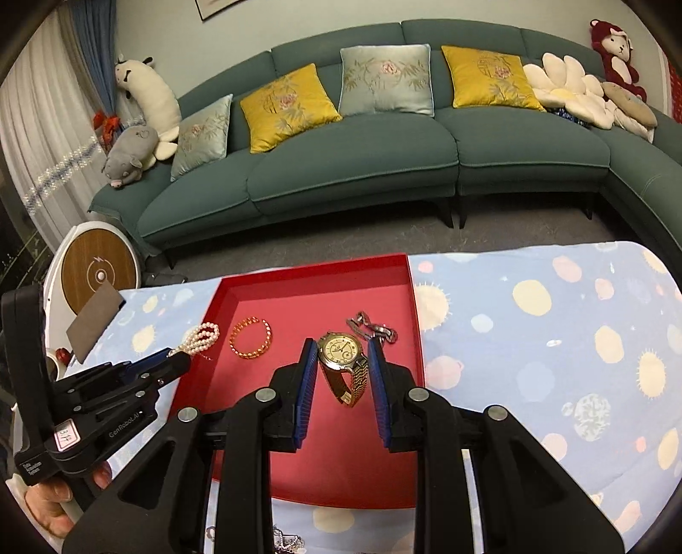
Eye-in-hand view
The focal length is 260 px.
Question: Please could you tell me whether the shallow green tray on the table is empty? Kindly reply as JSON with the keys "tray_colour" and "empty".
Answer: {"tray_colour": "red, not green", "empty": false}

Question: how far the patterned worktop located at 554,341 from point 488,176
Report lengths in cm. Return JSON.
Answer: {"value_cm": 65.8}

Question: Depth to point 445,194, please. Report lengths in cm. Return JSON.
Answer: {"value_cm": 81.8}

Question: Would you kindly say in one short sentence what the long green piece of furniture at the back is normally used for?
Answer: It is normally used for sitting or lounging on.

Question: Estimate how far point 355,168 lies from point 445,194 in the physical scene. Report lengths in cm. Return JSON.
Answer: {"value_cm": 32.6}

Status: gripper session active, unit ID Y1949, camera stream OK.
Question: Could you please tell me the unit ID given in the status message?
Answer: The unit ID is Y1949.

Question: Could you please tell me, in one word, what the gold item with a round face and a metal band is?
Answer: Watch

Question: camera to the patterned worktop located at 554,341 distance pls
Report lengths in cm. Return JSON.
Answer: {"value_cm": 19.8}

